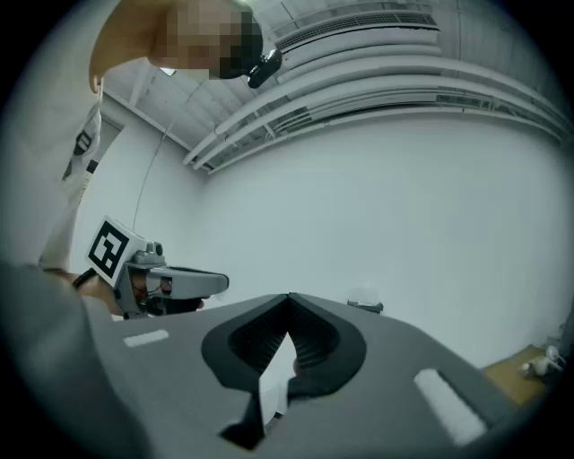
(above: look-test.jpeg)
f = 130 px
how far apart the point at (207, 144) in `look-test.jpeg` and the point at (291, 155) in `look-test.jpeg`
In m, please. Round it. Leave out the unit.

1.1

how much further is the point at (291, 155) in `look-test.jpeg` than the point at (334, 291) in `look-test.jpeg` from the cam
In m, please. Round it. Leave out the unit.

0.5

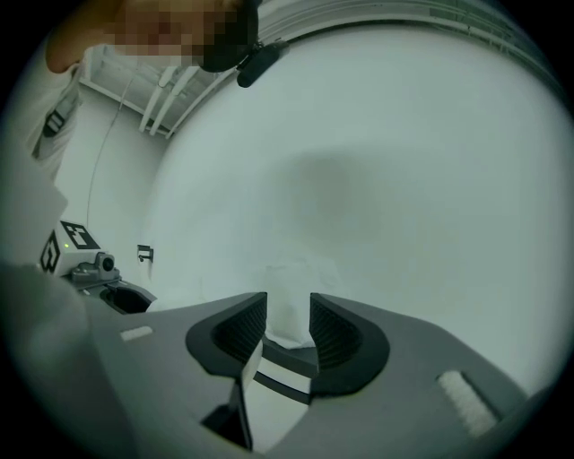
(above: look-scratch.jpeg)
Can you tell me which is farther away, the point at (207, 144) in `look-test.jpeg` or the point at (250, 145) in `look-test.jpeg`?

point at (250, 145) in `look-test.jpeg`

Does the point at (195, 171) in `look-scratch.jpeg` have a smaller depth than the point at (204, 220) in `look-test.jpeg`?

Yes.

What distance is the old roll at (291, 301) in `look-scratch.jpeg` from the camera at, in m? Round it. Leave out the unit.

0.2

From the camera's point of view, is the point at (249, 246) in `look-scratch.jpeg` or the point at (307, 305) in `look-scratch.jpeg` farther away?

point at (249, 246) in `look-scratch.jpeg`

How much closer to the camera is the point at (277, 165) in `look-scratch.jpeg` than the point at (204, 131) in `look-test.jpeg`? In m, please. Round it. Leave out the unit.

1.2

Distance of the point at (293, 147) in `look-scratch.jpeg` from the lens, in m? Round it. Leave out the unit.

0.3

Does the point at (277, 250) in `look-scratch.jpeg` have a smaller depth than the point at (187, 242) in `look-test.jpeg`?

Yes.

